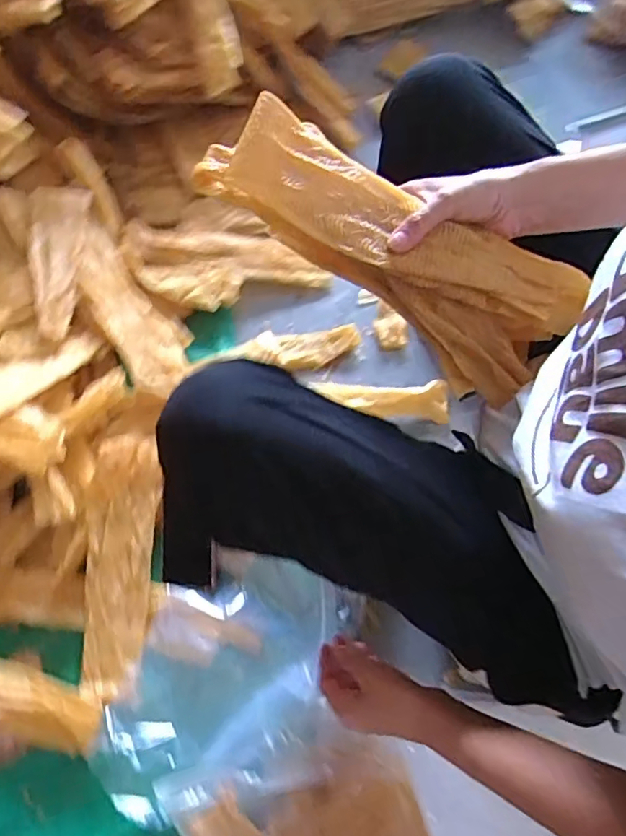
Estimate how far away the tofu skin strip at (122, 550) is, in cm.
74.9
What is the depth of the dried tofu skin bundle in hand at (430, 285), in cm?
46.1
